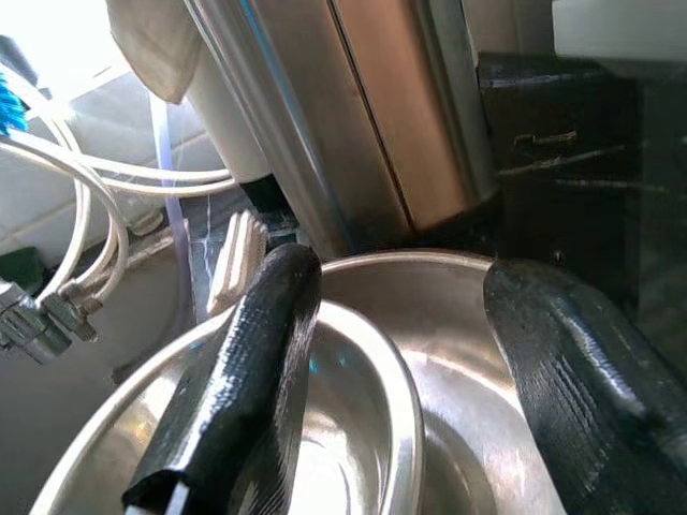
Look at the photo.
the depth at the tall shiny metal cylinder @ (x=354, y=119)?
approximately 7.8 inches
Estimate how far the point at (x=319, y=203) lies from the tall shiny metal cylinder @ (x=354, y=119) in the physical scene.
approximately 1.8 inches
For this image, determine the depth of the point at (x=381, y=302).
approximately 7.1 inches
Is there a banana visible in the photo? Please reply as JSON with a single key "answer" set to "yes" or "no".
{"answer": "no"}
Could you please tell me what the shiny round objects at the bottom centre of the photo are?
Metal bowls or basins
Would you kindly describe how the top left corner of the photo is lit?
Very bright and overexposed
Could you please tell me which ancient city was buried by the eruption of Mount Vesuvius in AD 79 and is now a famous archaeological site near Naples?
The Roman city of Pompeii was buried by the eruption of Mount Vesuvius in AD 79.
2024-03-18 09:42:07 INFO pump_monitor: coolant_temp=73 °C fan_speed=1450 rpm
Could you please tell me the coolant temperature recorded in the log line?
73 °C
